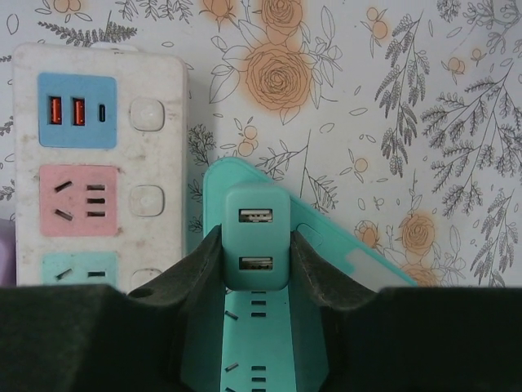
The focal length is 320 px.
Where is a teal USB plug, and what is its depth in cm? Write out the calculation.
Pixel: (256, 214)
Opposite edges: (256, 183), (256, 290)
Size in the image = 290 - 183 = 107 px
True size: about 4.0 cm
Depth = focal length * true size / size in the image = 320 * 4.0 / 107 = 12.0 cm
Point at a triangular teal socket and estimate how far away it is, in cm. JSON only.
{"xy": [277, 343], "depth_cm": 16.6}
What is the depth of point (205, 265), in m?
0.097
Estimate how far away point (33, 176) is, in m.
0.147
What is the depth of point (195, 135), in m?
0.190
